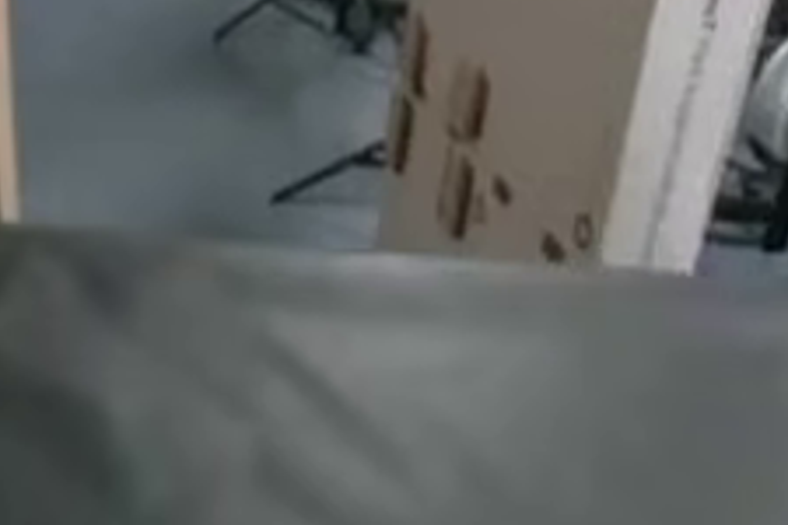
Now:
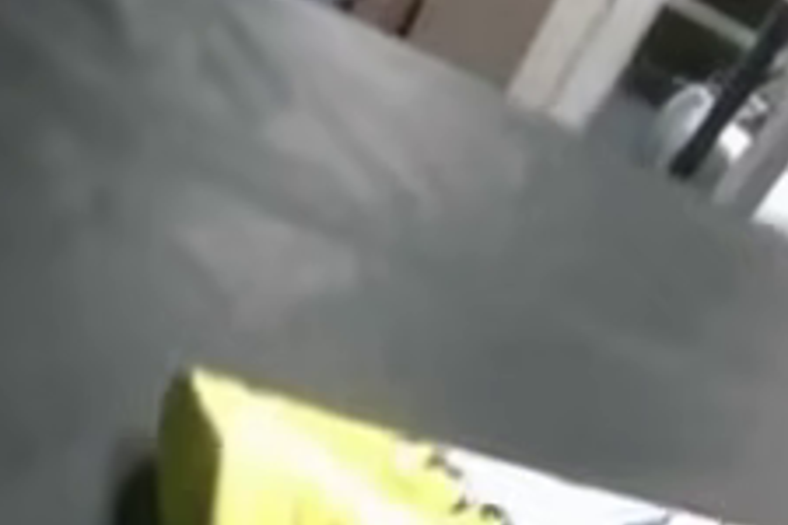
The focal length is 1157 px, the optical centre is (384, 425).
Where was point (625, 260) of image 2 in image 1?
out of view
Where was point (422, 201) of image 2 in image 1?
out of view
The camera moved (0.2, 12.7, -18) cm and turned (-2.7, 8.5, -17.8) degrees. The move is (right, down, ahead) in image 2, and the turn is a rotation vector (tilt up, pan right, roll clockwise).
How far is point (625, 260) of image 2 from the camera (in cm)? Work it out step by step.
Same point in image 1: out of view, so can't triangulate
Depth by eye: about 51.3 cm
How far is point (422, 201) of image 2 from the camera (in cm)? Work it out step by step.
Same point in image 1: out of view, so can't triangulate
Depth by eye: about 46.0 cm
